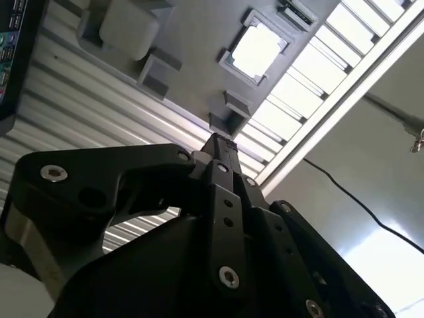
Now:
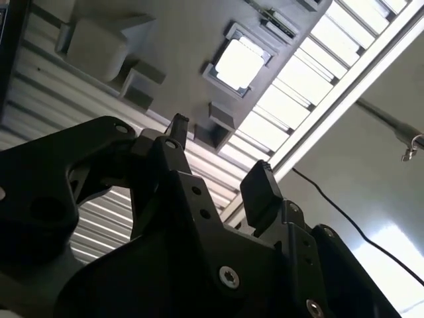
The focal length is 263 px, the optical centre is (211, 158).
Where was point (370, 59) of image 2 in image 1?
[384, 48]
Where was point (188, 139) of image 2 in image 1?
[203, 129]
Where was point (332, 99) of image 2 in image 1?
[345, 88]
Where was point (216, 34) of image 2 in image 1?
[234, 21]
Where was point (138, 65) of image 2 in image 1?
[155, 52]
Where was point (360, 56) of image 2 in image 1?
[374, 44]
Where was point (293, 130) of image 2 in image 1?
[306, 119]
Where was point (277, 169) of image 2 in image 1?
[289, 159]
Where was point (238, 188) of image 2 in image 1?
hidden
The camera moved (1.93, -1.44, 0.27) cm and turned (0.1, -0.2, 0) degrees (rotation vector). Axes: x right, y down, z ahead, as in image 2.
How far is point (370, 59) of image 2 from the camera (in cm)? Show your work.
In image 1: (384, 48)
Lens distortion: small
Without the rotation = (384, 48) rotated by (-0.1, 0.2, 0) degrees = (385, 48)
Disparity in x = 385 - 370 = 15 px
Pixels from centre = 385 - 211 = 174 px
Depth = (focal length * move right - pixels from centre * move ahead) / disparity = (263 * 1.93 - 174 * 0.27) / 15 = (507.59 - 46.98) / 15 = 460.61 / 15 = 30.7 cm
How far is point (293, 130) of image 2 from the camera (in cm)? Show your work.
In image 1: (306, 119)
Lens distortion: small
Without the rotation = (306, 119) rotated by (-0.1, 0.2, 0) degrees = (307, 119)
Disparity in x = 307 - 293 = 14 px
Pixels from centre = 307 - 211 = 96 px
Depth = (focal length * move right - pixels from centre * move ahead) / disparity = (263 * 1.93 - 96 * 0.27) / 14 = (507.59 - 25.92) / 14 = 481.67 / 14 = 34.4 cm
